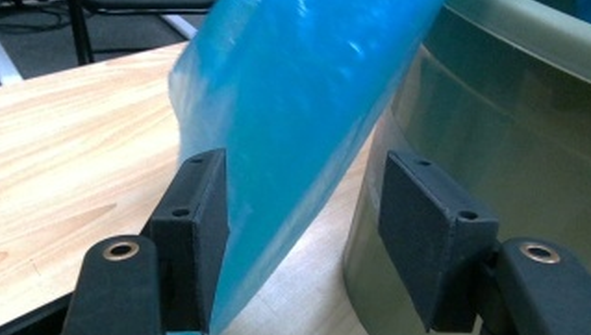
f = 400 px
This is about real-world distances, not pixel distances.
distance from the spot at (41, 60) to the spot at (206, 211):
1.715 meters.
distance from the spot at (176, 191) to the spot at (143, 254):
0.019 meters.
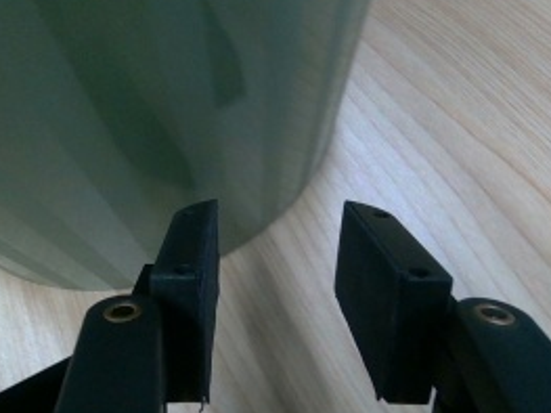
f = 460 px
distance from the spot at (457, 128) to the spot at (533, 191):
0.033 meters.
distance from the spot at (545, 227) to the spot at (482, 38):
0.084 meters.
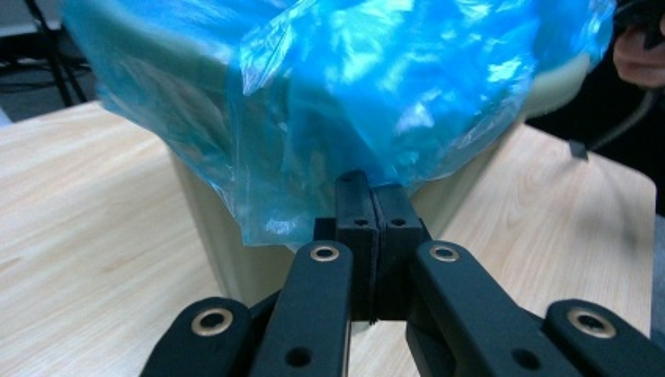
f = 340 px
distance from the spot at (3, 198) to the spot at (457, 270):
0.382 meters.
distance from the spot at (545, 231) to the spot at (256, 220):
0.320 meters.
